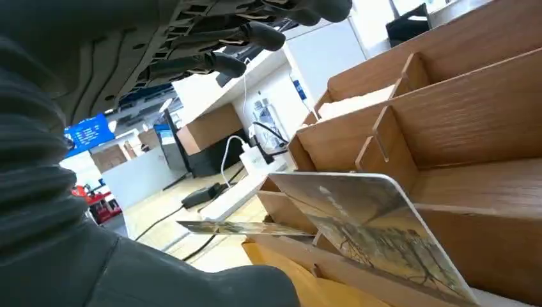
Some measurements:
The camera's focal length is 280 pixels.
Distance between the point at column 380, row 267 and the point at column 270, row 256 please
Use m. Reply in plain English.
The distance is about 0.109 meters.
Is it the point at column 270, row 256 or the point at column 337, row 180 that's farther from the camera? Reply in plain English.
The point at column 270, row 256, by depth.
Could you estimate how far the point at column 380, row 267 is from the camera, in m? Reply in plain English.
Its depth is about 0.103 meters.
